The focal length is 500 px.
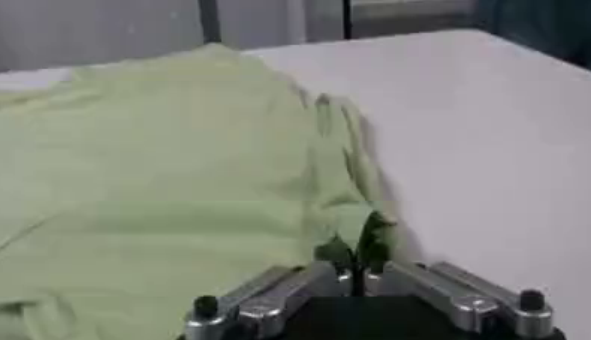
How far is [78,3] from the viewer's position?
1720mm

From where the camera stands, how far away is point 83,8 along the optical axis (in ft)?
5.677

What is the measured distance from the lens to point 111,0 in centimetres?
173.2

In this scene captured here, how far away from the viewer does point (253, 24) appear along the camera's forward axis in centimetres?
185.9

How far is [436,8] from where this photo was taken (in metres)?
1.703

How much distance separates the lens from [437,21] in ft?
5.571

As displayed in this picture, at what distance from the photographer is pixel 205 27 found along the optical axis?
6.010 ft

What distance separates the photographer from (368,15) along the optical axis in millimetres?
1648

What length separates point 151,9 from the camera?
1.773 metres

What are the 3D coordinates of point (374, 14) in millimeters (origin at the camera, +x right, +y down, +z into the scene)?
(272, -530, 1653)

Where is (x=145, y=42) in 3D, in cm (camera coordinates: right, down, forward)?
(-53.7, -46.1, 183.0)
